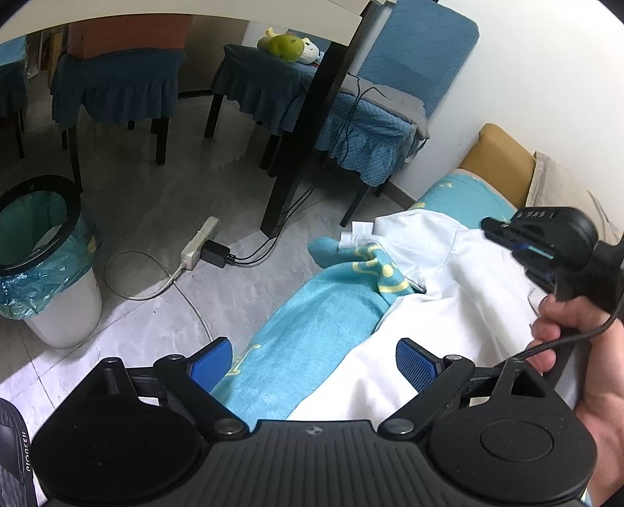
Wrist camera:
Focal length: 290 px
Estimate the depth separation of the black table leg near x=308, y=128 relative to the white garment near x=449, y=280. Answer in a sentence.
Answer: The range offset of the black table leg near x=308, y=128 beyond the white garment near x=449, y=280 is 27.7 cm.
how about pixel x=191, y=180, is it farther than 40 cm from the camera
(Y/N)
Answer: Y
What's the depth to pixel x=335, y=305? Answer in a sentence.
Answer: Looking through the camera, pixel x=335, y=305 is about 27.4 cm away.
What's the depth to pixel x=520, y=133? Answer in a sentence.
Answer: The camera is separated from pixel x=520, y=133 by 79.4 cm.
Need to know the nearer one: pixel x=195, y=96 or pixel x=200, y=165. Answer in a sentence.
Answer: Of pixel x=195, y=96 and pixel x=200, y=165, the shallower in depth is pixel x=200, y=165.
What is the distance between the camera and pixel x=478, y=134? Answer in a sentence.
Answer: Measured from the camera, pixel x=478, y=134 is 89.9 cm away.
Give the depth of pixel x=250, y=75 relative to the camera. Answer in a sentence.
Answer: The distance between the lens and pixel x=250, y=75 is 81.0 cm.
